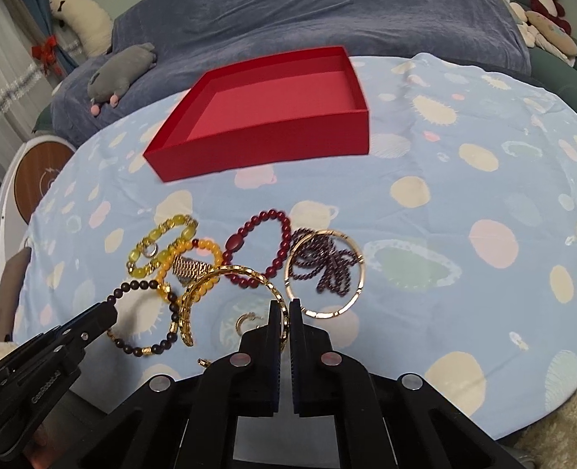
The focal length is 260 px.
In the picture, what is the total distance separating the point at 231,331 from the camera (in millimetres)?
170

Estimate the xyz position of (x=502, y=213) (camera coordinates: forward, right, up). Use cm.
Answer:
(16.8, 18.7, 2.1)

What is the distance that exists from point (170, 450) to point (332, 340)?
0.400ft

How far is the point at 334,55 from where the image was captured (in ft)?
1.13

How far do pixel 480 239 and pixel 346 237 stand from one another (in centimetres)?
11.1

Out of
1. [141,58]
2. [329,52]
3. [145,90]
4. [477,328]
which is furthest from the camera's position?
[141,58]

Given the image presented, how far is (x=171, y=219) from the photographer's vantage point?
0.24m

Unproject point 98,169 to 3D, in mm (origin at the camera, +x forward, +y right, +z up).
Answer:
(391, -367, 131)

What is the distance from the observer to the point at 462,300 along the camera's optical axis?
0.14 m

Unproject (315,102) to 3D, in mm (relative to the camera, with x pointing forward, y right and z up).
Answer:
(318, 37, 180)

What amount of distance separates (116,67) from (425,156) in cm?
135.2

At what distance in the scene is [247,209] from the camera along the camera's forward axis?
23.0 centimetres

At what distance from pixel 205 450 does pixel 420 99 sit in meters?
0.38

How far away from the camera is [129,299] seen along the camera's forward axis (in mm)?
205

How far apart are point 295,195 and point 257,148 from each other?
0.06m

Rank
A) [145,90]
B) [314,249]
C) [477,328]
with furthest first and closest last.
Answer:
[145,90] → [314,249] → [477,328]

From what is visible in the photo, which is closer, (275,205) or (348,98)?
(275,205)

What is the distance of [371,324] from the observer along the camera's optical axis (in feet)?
0.50

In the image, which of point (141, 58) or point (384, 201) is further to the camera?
point (141, 58)

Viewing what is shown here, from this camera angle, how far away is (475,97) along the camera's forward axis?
0.27 m

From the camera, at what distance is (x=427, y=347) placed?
0.13 m

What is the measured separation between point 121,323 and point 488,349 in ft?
0.97
